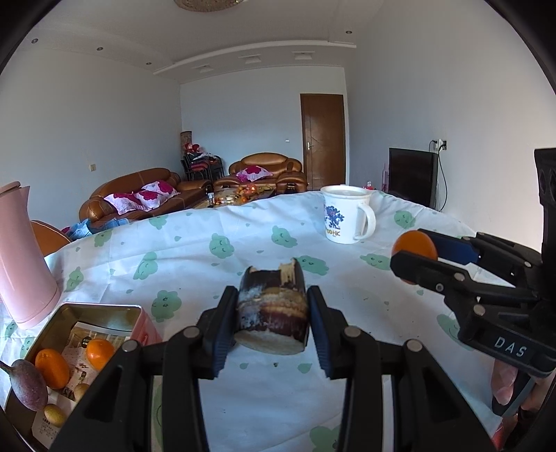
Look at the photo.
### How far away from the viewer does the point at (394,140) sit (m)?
1.99

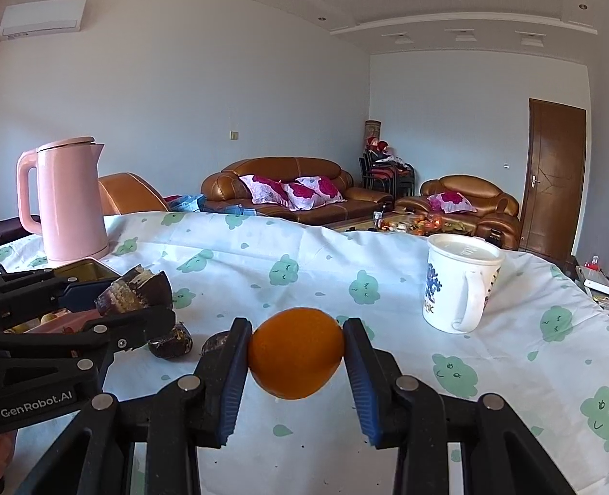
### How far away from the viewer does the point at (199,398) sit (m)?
0.07

